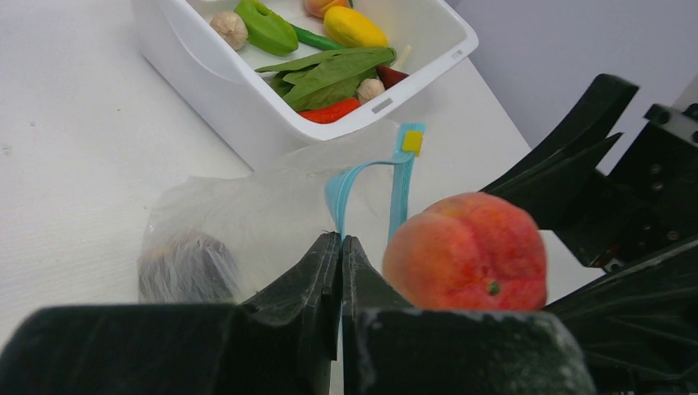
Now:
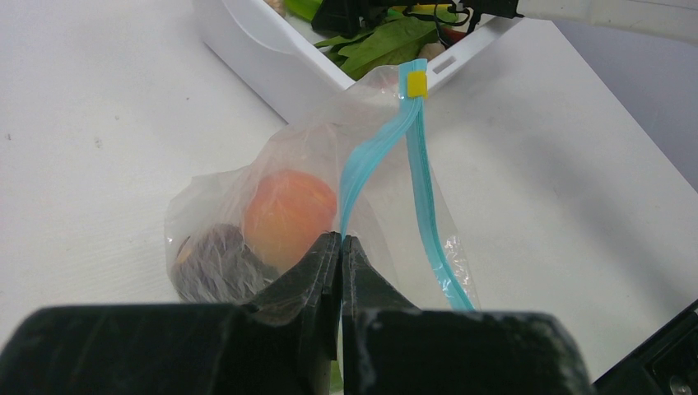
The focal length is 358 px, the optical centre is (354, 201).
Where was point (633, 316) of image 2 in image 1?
hidden
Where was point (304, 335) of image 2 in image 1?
on the gripper
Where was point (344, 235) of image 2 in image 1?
on the gripper
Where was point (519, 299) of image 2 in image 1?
hidden
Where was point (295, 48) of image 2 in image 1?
[243, 78]
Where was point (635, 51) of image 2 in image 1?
[540, 104]
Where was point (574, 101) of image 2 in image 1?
[492, 142]
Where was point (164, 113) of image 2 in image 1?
[91, 124]
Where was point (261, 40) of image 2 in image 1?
[206, 63]
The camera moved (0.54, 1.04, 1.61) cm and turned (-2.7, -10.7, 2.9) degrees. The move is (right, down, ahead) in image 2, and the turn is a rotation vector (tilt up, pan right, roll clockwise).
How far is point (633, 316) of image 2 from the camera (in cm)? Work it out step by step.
Match in image 1: hidden, so can't triangulate
Depth by eye ≈ 45.1 cm
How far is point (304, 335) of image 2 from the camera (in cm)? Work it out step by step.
Match in image 1: it moves with the camera, so can't triangulate
Depth by eye ≈ 6.2 cm
